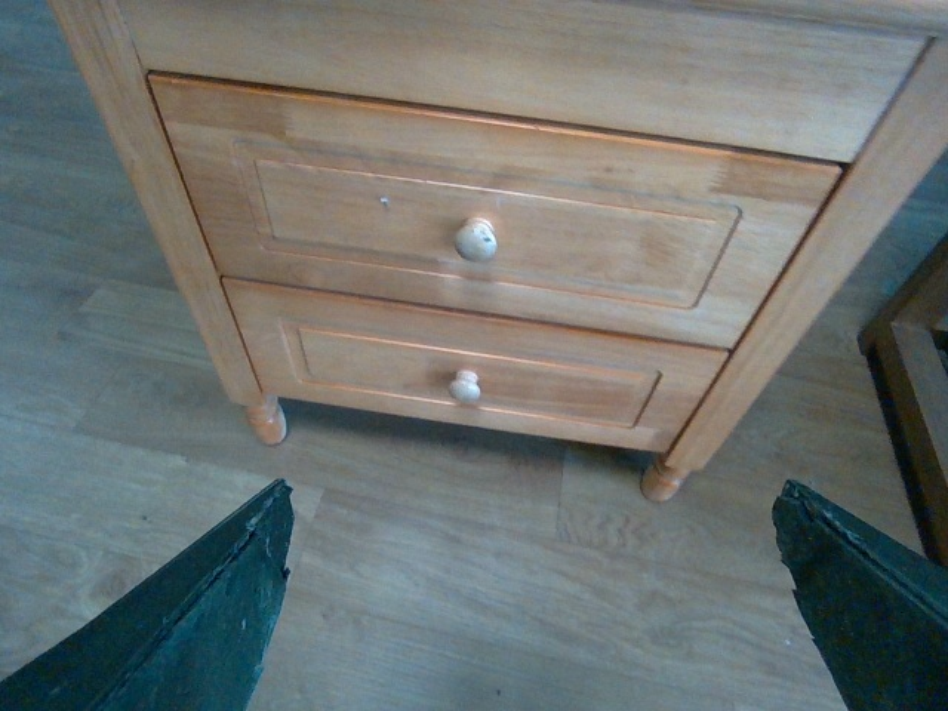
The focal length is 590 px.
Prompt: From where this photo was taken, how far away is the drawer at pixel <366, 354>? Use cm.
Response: 47.3 cm

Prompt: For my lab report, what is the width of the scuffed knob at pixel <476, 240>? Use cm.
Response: 2.4 cm

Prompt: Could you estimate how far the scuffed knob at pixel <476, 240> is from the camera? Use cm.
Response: 34.4 cm

